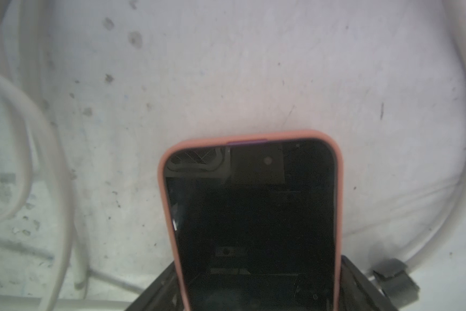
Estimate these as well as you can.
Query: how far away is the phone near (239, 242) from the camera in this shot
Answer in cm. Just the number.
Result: 7.5
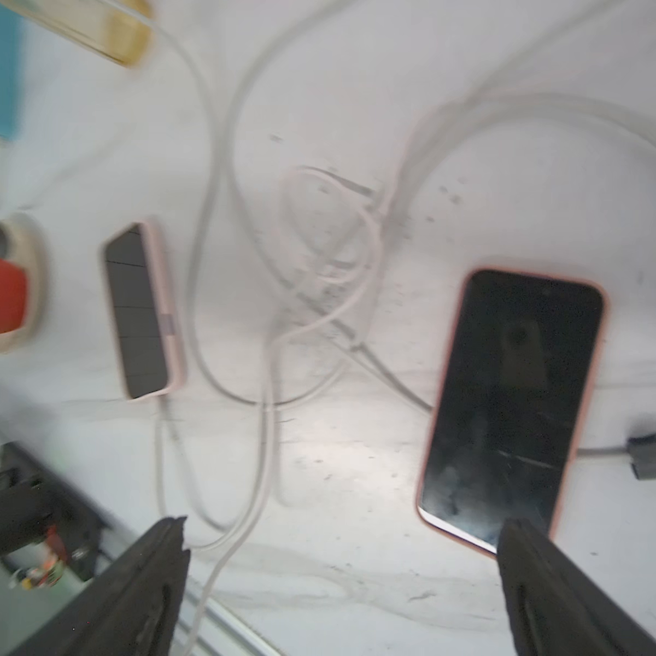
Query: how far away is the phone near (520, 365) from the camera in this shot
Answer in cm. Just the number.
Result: 20.8
